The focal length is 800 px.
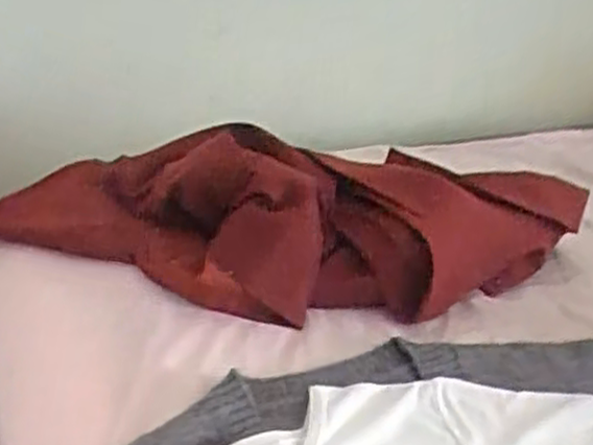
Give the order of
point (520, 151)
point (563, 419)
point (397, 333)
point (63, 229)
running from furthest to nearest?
point (520, 151) > point (63, 229) > point (397, 333) > point (563, 419)

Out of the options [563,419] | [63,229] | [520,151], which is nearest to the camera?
[563,419]

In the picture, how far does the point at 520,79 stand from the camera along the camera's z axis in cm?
114.3

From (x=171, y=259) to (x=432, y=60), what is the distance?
0.449m

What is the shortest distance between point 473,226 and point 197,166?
0.259 metres

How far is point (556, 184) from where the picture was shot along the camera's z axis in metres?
0.808

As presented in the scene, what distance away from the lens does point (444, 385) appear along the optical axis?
640 mm

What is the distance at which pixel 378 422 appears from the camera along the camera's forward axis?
598 mm

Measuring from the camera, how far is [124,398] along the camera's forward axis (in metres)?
0.633

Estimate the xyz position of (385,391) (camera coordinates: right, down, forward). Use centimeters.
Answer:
(7.0, 13.3, 63.4)

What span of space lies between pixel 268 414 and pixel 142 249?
24.4cm

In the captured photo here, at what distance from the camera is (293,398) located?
24.38 inches

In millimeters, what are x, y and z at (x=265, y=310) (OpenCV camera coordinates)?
(-27, 78, 710)

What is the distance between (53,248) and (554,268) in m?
0.514

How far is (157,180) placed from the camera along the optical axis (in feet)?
2.559

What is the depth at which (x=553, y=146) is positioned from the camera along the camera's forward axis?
107.7 cm

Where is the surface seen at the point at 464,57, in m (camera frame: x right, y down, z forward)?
(0.215, -0.211, 1.031)

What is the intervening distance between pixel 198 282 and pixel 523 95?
0.691 metres

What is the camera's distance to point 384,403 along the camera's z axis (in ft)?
2.038

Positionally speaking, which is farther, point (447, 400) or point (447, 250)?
point (447, 250)

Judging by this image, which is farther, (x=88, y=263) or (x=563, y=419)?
(x=88, y=263)

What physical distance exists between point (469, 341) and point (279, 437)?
0.217 metres

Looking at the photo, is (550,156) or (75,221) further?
(550,156)
